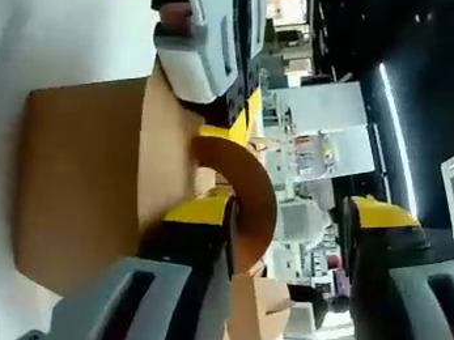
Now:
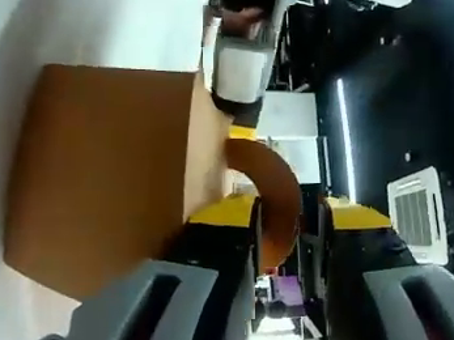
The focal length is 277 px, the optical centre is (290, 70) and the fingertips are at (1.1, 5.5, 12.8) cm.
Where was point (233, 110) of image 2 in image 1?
[200, 110]
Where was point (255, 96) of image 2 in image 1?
[211, 94]
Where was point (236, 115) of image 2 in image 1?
[204, 115]
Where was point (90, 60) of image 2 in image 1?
[74, 80]
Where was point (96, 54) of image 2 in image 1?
[84, 74]
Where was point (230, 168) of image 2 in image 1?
[203, 166]
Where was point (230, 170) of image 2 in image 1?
[206, 169]
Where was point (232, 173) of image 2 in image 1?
[210, 171]
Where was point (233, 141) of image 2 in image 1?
[201, 141]
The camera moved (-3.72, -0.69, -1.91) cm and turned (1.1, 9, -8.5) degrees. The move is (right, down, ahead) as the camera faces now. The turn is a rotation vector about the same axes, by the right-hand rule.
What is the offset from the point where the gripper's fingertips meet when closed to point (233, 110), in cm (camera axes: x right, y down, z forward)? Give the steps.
In image 1: (200, 110)
Lens distortion: small
With the camera's turn undone = (200, 110) rotated by (-1.1, -9, 8.5) degrees = (143, 100)
Disparity in x = 143 - 233 = -90 px
Pixels from centre = 143 - 290 = -147 px
Depth = (focal length × move right - pixels from centre × move ahead) / disparity = (277 × (-3.72) - (-147) × (-1.91)) / (-90) = (-1030.44 - 280.77) / (-90) = -1311.21 / (-90) = 14.6 cm
Right of the camera = (x - centre x) × depth / focal length = (233 - 290) × 14.6 / 277 = -3.0 cm
Down from the camera = (y - centre y) × depth / focal length = (110 - 70) × 14.6 / 277 = 2.1 cm
Offset = (right, down, depth) - fingertips = (-3.0, 2.1, 14.6) - (1.1, 5.5, 12.8) = (-4.1, -3.4, 1.8) cm
If I closed now, would that point be between the fingertips? no
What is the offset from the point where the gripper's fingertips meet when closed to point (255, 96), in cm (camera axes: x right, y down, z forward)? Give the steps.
In image 1: (211, 94)
Lens distortion: small
With the camera's turn undone = (211, 94) rotated by (-1.1, -9, 8.5) degrees = (158, 85)
Disparity in x = 158 - 255 = -97 px
Pixels from centre = 158 - 290 = -132 px
Depth = (focal length × move right - pixels from centre × move ahead) / disparity = (277 × (-3.72) - (-132) × (-1.91)) / (-97) = (-1030.44 - 252.12) / (-97) = -1282.56 / (-97) = 13.2 cm
Right of the camera = (x - centre x) × depth / focal length = (255 - 290) × 13.2 / 277 = -1.7 cm
Down from the camera = (y - centre y) × depth / focal length = (96 - 70) × 13.2 / 277 = 1.2 cm
Offset = (right, down, depth) - fingertips = (-1.7, 1.2, 13.2) - (1.1, 5.5, 12.8) = (-2.8, -4.3, 0.4) cm
If I closed now, would that point be between the fingertips? no
